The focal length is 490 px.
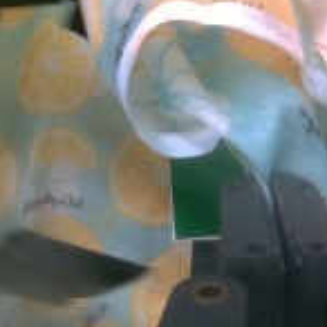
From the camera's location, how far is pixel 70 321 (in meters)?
0.21

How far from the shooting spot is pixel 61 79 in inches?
9.99

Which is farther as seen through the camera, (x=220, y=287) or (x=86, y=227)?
(x=86, y=227)

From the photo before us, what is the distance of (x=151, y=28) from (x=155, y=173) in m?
0.10

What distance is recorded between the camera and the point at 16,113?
0.26 meters

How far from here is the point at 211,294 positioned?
7.2 centimetres

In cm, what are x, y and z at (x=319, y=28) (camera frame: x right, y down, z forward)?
(4.5, -3.9, 13.8)

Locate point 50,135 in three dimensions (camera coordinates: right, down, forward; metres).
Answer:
(-0.054, -0.013, 0.248)

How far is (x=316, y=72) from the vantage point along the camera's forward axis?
13.2cm

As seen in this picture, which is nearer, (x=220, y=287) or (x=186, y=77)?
(x=220, y=287)

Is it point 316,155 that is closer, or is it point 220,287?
point 220,287

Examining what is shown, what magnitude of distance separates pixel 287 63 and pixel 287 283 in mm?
72

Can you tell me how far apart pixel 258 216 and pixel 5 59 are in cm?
20.7

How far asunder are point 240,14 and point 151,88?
3.2 cm

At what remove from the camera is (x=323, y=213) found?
0.295ft

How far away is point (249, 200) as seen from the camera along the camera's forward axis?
99 mm

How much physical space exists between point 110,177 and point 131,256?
0.131 ft

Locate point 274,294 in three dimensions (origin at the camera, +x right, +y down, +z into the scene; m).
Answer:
(0.019, 0.022, 0.079)

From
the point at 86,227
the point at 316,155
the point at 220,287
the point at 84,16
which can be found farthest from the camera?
the point at 86,227

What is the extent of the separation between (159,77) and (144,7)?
2.3cm

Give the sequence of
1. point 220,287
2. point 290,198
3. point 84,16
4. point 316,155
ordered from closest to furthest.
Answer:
point 220,287
point 290,198
point 316,155
point 84,16

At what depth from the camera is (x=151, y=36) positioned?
144 mm

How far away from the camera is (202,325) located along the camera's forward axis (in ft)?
0.21
